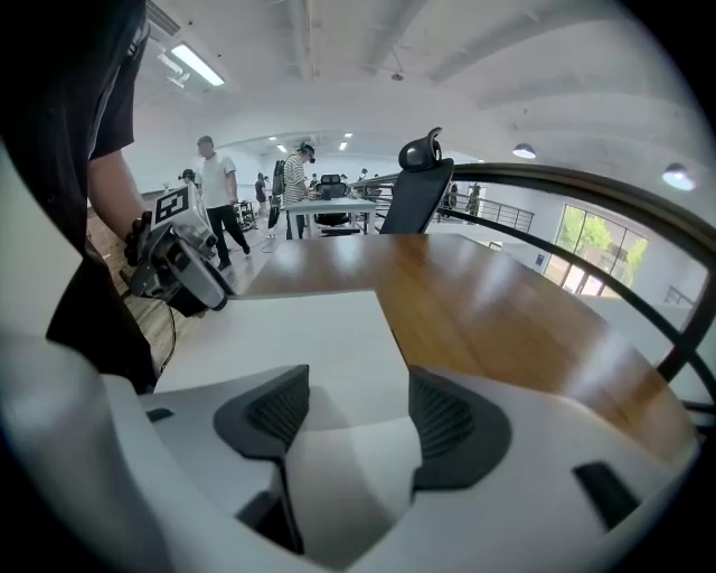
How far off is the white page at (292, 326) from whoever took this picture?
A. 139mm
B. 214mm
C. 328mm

A

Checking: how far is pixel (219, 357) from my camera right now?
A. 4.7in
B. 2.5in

A

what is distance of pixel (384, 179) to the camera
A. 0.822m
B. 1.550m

B

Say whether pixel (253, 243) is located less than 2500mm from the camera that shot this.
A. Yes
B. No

B

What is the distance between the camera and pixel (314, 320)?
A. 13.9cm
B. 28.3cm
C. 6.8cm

A

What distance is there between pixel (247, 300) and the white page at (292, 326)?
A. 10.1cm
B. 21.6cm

A

